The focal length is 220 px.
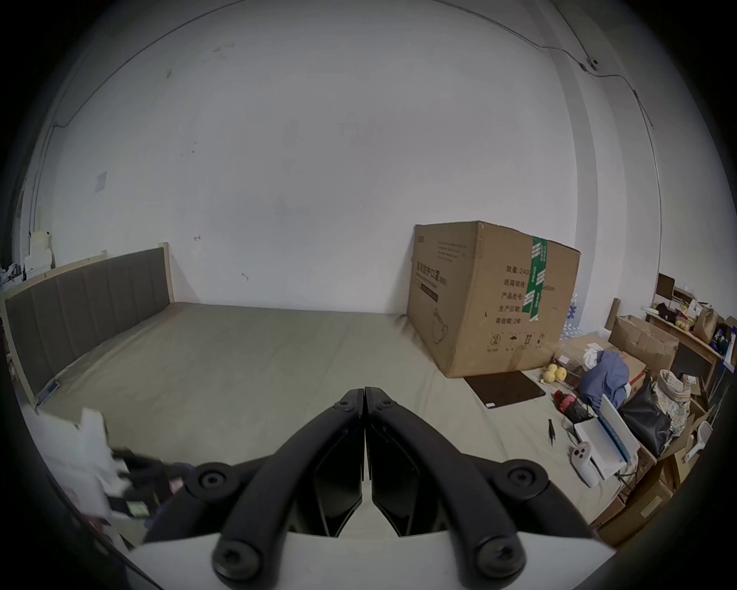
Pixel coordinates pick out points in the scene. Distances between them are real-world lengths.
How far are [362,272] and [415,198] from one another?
488mm

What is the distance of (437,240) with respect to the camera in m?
0.833

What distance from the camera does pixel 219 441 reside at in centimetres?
33.1

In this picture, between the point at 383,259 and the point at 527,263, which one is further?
the point at 383,259

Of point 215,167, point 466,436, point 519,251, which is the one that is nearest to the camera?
point 466,436

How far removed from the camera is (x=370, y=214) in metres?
1.074

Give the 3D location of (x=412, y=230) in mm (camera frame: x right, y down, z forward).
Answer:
(233, -348, 1113)

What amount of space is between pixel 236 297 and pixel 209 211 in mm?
536

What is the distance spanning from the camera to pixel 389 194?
3.441 ft

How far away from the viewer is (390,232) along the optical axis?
1.110 meters

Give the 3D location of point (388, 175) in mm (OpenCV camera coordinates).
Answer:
(101, -622, 1018)

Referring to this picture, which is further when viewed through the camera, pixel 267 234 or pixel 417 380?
pixel 267 234

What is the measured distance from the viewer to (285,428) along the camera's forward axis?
0.419 metres

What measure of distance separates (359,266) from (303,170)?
23.39 inches

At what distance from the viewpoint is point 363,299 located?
1198 millimetres

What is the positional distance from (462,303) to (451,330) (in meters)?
0.108

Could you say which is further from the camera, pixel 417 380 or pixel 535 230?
pixel 535 230

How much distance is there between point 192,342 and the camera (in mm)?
674

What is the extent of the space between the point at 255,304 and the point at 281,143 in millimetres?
913

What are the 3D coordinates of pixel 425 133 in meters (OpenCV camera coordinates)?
(0.309, -0.883, 0.951)

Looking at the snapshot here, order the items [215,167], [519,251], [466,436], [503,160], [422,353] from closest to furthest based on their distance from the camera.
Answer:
[466,436] < [519,251] < [422,353] < [215,167] < [503,160]

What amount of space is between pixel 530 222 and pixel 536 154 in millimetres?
513

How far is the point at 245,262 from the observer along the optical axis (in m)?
1.084
